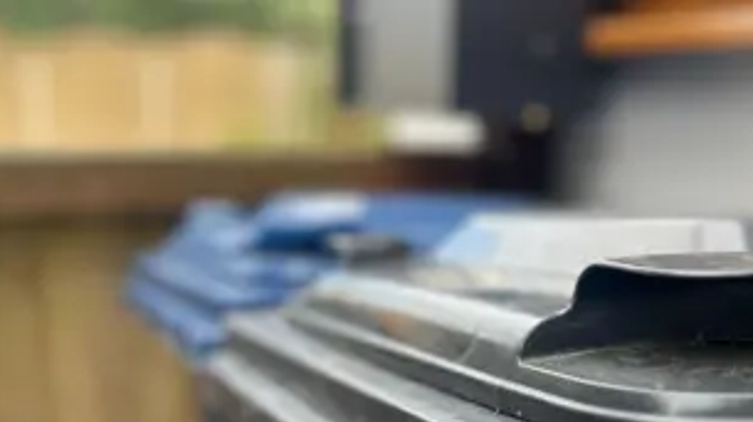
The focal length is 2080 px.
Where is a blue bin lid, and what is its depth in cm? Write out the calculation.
Position in the image: (275, 252)
Endpoints: (127, 297), (517, 198)
Apparent span = √((517 − 127)² + (297 − 198)²) = 402 px
Physical span ≈ 50.1 cm
Depth = focal length × physical span ÷ apparent span = 2080 × 50.1 ÷ 402 = 259.2 cm
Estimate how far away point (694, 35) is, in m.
2.651
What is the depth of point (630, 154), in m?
3.200
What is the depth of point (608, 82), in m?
3.218
